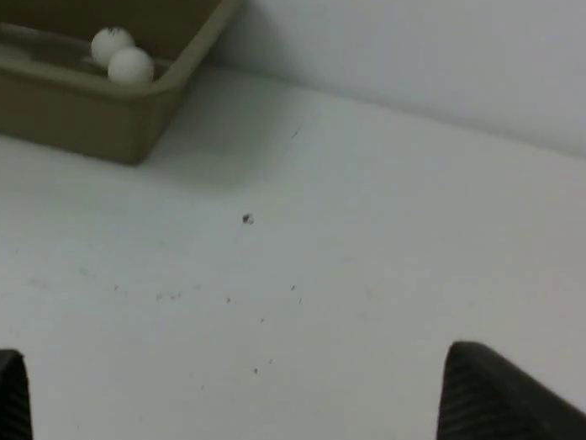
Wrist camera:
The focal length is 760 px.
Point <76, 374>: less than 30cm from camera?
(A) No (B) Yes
(A) No

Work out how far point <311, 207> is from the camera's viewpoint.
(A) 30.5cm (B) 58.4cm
(B) 58.4cm

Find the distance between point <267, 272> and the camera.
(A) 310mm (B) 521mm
(B) 521mm

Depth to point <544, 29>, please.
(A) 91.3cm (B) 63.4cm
(B) 63.4cm

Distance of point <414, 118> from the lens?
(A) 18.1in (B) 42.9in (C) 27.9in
(C) 27.9in

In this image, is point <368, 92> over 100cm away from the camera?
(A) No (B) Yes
(A) No

